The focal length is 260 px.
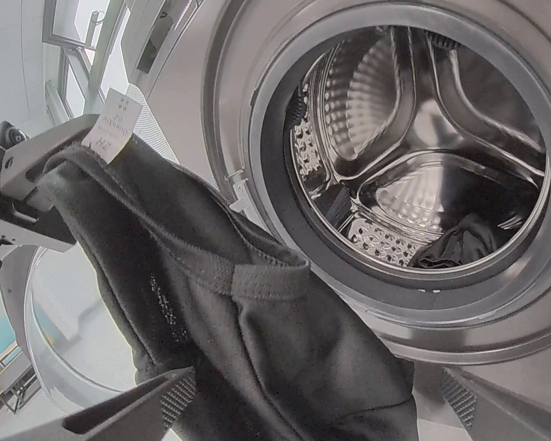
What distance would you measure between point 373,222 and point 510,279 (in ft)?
1.310

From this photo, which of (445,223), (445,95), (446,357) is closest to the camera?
(446,357)

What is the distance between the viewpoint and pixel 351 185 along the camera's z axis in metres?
0.590

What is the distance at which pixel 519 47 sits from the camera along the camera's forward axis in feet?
0.330

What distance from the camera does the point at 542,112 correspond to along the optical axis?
0.107 meters

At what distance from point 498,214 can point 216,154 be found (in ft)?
1.720

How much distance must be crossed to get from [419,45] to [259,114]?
0.317 m

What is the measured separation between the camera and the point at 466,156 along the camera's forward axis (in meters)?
0.382

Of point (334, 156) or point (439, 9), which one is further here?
point (334, 156)

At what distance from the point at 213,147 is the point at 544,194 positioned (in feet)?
1.258

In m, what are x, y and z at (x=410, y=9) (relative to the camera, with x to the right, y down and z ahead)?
(0.082, -0.139, 0.131)

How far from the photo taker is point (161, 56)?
30.6 cm

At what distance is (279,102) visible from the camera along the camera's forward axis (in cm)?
26.5

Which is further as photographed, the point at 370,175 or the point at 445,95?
the point at 370,175

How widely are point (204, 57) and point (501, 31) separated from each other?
10.74 inches

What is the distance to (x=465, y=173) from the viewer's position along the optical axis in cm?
40.8

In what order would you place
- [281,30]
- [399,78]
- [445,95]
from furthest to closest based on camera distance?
[399,78] > [445,95] > [281,30]

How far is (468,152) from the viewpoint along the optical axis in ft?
1.234

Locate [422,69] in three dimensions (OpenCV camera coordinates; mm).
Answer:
(233, -255, 360)

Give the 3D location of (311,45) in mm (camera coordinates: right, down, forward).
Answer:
(25, -141, 189)

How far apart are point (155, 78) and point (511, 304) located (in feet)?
1.666

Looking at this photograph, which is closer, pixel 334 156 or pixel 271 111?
pixel 271 111

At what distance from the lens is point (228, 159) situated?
345 mm
